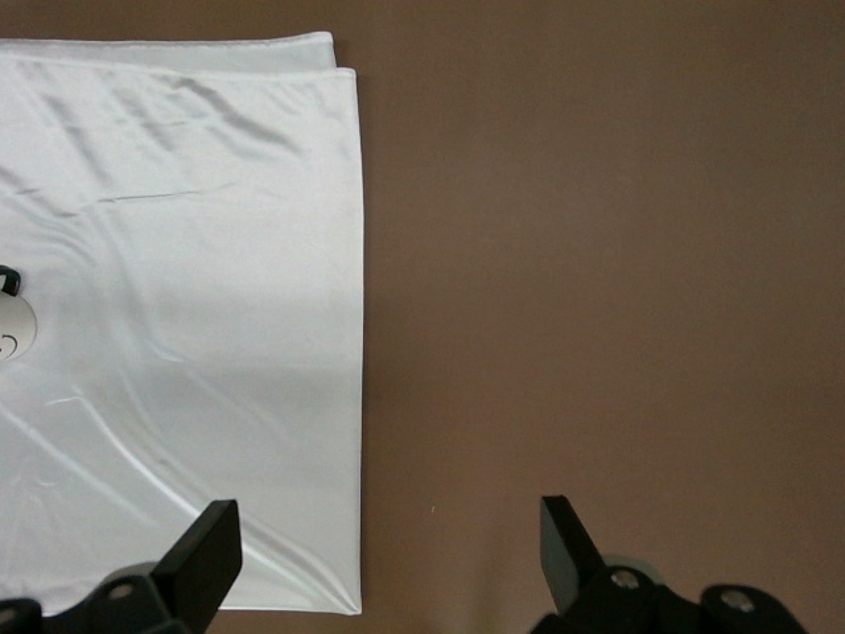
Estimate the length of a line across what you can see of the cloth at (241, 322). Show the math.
Real span ≈ 39.1 cm
Endpoints: (38, 322), (361, 322)
Span in the image = 361 - 38 = 323 px
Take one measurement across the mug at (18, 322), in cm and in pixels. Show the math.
Real span ≈ 9.8 cm
Endpoints: (18, 274), (18, 355)
Span in the image = 355 - 274 = 81 px
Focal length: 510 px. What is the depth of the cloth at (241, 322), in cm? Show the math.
Distance = focal length * real span / span in the image = 510 * 39.1 / 323 = 61.7 cm
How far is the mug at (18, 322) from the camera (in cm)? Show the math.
Distance = focal length * real span / span in the image = 510 * 9.8 / 81 = 61.7 cm
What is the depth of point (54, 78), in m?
0.570
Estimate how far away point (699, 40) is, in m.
0.571
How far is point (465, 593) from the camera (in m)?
0.673
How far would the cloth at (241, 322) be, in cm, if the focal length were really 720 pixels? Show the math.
Distance = focal length * real span / span in the image = 720 * 39.1 / 323 = 87.2 cm
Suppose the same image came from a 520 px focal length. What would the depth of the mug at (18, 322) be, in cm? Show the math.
Distance = focal length * real span / span in the image = 520 * 9.8 / 81 = 62.9 cm
